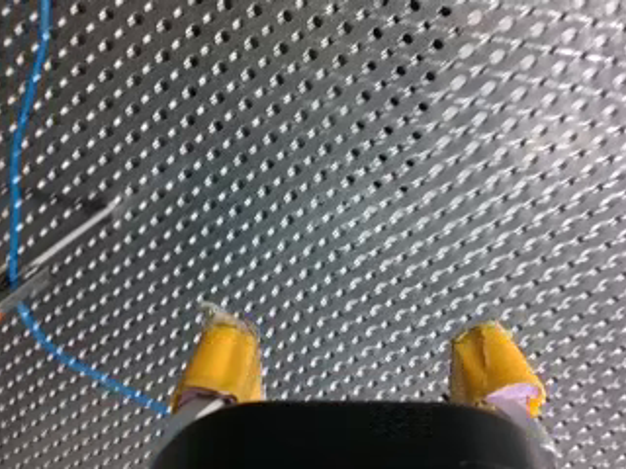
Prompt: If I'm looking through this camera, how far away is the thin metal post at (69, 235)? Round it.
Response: about 16 in

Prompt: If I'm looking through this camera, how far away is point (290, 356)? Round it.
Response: about 19 in

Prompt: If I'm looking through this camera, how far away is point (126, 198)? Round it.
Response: about 18 in

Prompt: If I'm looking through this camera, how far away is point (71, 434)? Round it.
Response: about 22 in

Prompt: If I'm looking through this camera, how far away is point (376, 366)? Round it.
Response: about 19 in

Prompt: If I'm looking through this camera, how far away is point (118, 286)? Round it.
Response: about 19 in

